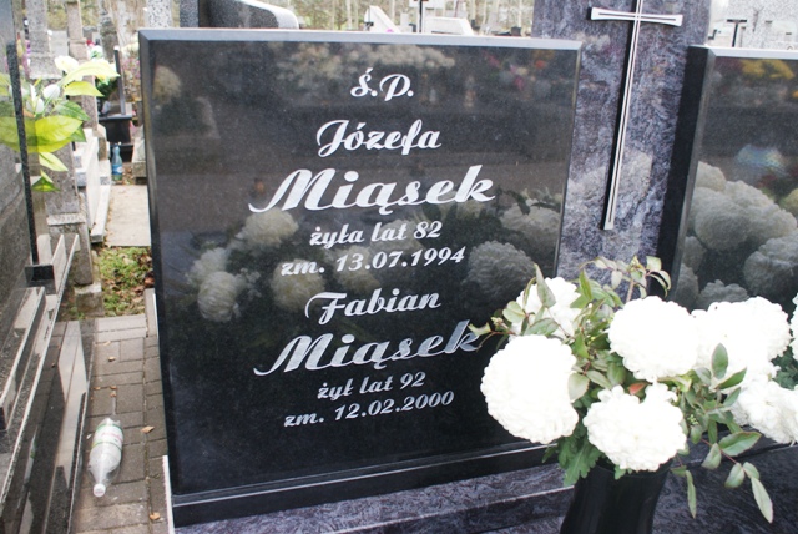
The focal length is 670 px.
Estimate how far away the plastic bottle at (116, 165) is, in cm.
543.0
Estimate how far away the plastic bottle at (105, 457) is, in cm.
210.6
